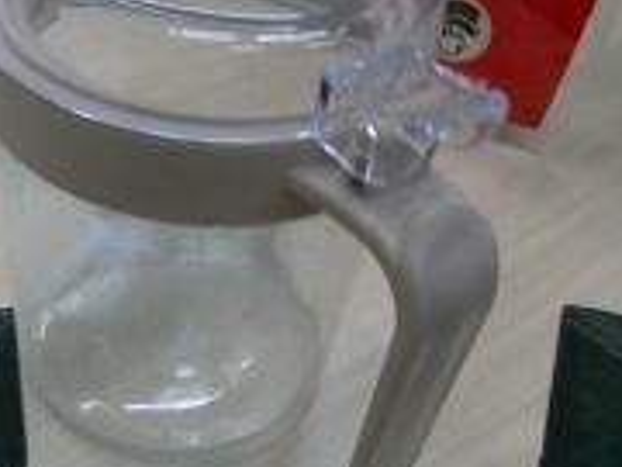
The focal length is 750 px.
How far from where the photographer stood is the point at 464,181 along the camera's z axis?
261 mm

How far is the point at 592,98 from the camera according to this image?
314mm

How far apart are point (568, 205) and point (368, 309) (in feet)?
0.299

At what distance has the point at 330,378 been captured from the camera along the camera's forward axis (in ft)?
0.627

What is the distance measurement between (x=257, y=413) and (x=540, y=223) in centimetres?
12.8

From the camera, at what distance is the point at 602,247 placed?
24.9cm

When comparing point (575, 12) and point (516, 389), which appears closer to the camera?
point (516, 389)

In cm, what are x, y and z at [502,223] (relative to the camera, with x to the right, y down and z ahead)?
(6.0, -0.3, 24.9)

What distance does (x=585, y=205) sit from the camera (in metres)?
0.264

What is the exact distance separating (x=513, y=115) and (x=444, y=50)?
0.111 feet

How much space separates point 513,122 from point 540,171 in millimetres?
19

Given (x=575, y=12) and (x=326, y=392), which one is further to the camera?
(x=575, y=12)

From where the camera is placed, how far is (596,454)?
9.1 centimetres

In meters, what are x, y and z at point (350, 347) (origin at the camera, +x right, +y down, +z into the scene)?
(0.010, 0.030, 0.200)

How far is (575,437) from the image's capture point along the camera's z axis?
0.312ft

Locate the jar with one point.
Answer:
(164, 209)

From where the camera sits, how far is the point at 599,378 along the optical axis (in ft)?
0.299
